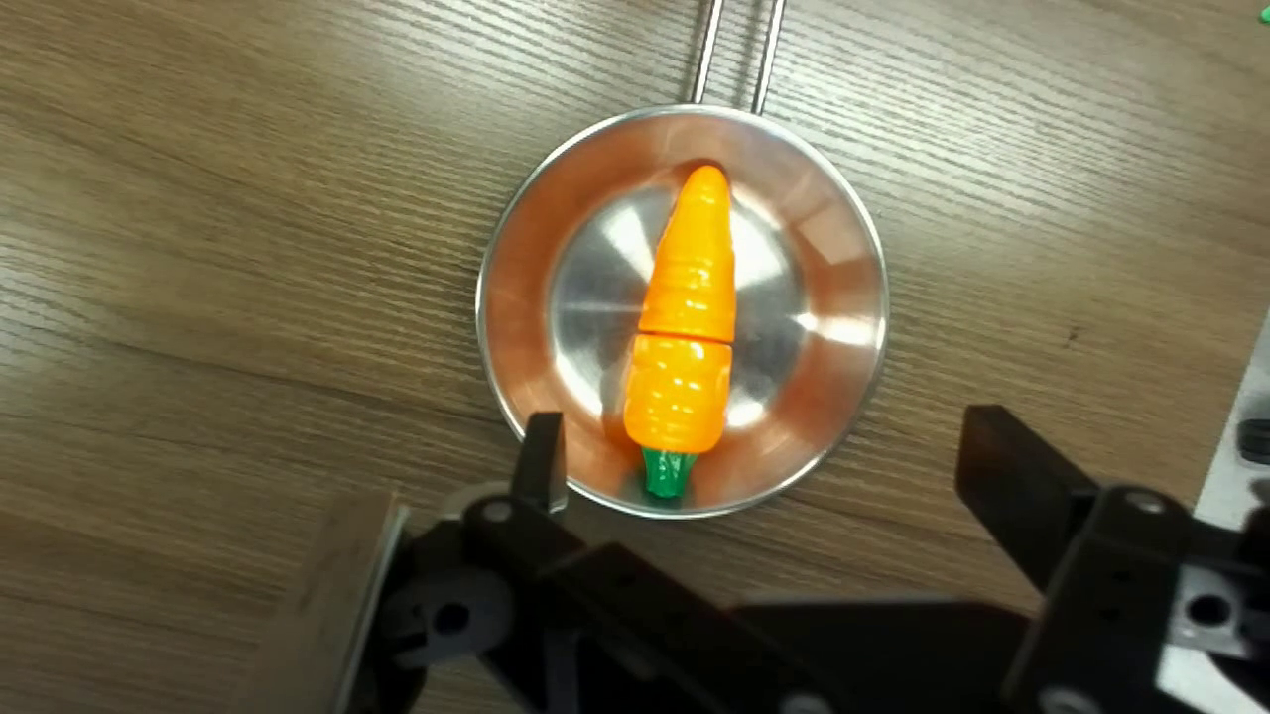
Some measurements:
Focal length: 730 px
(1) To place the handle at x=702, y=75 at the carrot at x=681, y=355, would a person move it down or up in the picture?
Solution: down
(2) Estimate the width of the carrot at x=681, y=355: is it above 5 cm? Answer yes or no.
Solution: no
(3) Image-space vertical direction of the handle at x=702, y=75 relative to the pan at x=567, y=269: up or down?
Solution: up
